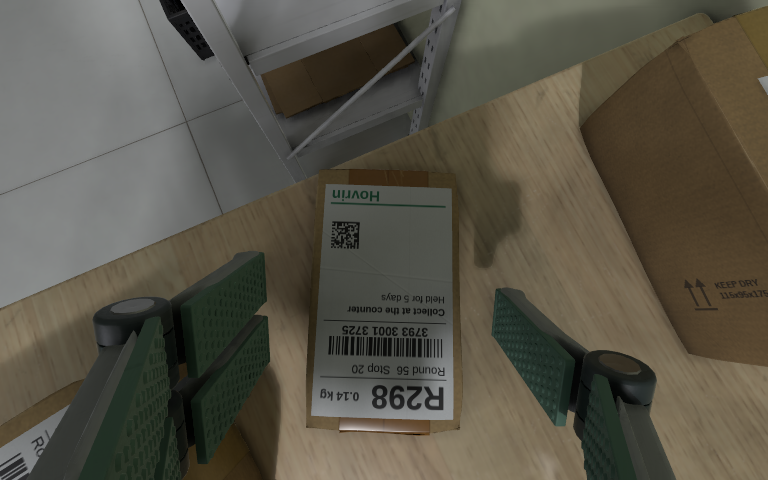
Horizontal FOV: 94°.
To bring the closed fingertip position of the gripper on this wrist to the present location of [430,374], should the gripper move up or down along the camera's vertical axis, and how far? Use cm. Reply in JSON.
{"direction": "down", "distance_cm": 3.4}

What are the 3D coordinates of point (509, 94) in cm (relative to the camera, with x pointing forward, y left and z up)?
(27.5, -9.6, 11.1)

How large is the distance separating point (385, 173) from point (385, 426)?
0.466 ft

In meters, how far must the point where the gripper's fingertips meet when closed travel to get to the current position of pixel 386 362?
0.037

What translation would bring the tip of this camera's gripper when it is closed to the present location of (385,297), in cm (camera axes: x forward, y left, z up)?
(3.2, -0.2, 0.7)

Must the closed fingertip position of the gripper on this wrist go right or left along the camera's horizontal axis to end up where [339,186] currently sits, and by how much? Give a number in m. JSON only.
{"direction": "left", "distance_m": 0.025}

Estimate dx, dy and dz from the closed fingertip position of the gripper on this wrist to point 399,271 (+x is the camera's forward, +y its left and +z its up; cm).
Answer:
(3.5, -1.0, 2.2)

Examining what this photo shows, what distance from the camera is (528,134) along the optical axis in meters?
0.269

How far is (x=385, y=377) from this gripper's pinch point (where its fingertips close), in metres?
0.042

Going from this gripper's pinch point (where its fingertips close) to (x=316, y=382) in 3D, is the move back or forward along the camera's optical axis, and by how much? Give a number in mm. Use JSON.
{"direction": "forward", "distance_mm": 23}

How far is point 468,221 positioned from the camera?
25.4 centimetres

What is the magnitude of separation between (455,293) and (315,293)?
80mm

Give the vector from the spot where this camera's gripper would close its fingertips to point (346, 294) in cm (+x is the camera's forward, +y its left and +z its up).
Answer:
(3.2, 2.0, 0.9)

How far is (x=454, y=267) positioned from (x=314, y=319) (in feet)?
0.279

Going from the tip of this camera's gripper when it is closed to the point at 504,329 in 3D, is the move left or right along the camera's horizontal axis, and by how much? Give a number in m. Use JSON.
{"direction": "right", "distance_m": 0.059}

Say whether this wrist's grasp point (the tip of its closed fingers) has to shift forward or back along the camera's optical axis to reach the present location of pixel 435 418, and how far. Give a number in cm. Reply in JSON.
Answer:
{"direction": "forward", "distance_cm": 2.0}

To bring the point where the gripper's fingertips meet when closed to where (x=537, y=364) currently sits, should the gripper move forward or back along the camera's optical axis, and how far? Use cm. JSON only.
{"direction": "back", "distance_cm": 3.5}

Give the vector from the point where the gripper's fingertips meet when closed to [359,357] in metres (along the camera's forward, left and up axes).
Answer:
(0.026, 0.012, -0.025)

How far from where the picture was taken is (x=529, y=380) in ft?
0.475

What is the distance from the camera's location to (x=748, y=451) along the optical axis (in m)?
0.228
